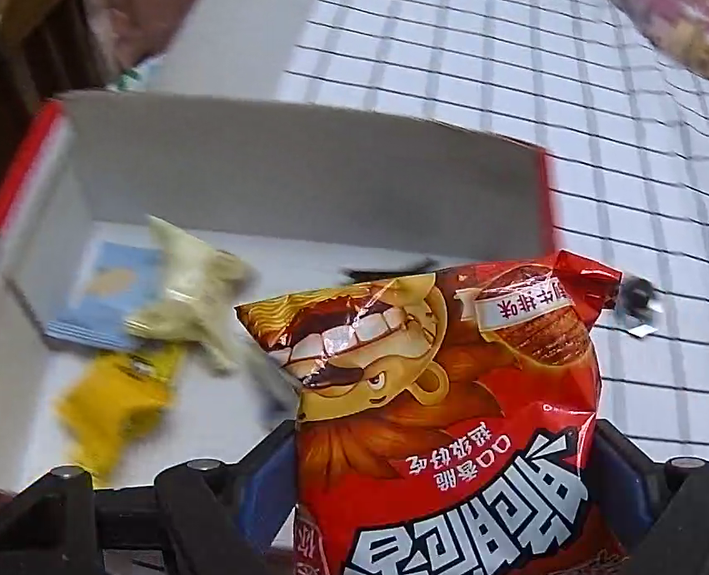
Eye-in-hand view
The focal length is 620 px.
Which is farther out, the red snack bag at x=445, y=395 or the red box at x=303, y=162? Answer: the red box
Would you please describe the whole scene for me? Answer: A gripper is holding a shiny red packet with a cartoon face and Chinese writing, which appears upside down. Behind it is an open box with a white interior and red edges, holding a few small wrapped items in blue, pale yellow and bright yellow. The box rests on a white surface with a dark grid pattern.
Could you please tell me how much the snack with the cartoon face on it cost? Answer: I'm sorry, but the photo doesn't show what that snack cost.
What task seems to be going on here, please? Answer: Moving packaged snacks into or out of a box.
